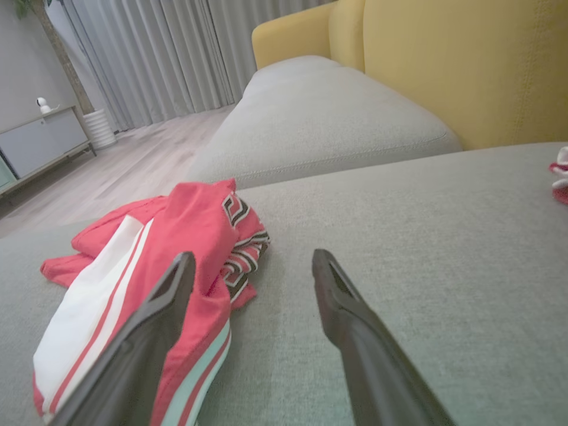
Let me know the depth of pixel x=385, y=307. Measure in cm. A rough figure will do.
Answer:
Somewhere near 19 cm.
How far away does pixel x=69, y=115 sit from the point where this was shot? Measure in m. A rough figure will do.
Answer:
Somewhere near 2.49 m.
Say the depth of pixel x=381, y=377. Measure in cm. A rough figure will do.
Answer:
I'd say 6 cm.
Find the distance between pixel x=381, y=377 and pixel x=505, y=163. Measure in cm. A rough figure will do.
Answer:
~36 cm
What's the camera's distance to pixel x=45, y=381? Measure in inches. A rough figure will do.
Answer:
The camera is 5 in from pixel x=45, y=381.
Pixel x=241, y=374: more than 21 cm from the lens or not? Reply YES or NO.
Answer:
NO
